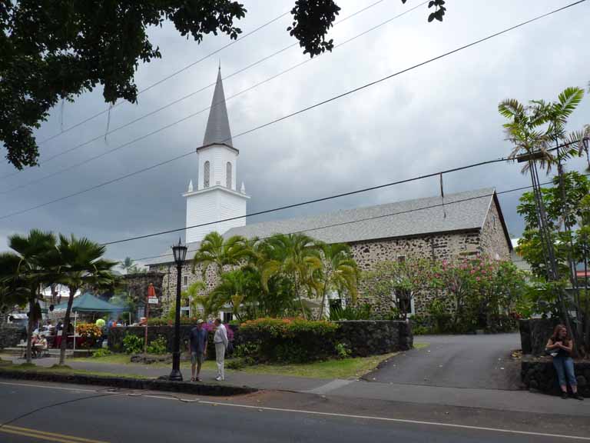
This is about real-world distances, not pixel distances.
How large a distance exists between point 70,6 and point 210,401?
825 cm

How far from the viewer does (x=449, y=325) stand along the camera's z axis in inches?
939

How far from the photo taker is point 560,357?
1004 centimetres

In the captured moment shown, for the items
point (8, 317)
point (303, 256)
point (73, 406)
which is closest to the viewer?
point (73, 406)

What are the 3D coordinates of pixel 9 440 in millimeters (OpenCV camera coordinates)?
(-4096, 3136, 6887)

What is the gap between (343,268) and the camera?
17766 millimetres

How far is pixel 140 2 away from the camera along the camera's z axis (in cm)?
729

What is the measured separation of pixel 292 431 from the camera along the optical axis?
290 inches

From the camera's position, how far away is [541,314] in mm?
12492

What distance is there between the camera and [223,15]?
7.56 metres

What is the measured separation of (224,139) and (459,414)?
135ft

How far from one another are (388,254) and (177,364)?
58.3 ft

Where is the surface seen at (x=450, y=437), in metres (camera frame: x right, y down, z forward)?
(2.26, 3.13, 6.98)

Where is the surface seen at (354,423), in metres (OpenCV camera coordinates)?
(1.00, 3.38, 8.04)

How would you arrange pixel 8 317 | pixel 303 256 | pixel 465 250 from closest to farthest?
pixel 303 256 < pixel 465 250 < pixel 8 317

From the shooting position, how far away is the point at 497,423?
8.05 m

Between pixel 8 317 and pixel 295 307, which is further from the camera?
pixel 8 317

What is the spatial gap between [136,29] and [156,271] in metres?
32.4

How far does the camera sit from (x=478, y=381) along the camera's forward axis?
11.6m

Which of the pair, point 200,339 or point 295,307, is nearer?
point 200,339

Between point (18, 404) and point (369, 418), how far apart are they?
7.31m

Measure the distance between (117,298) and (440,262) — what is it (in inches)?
985

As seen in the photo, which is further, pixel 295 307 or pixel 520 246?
pixel 295 307
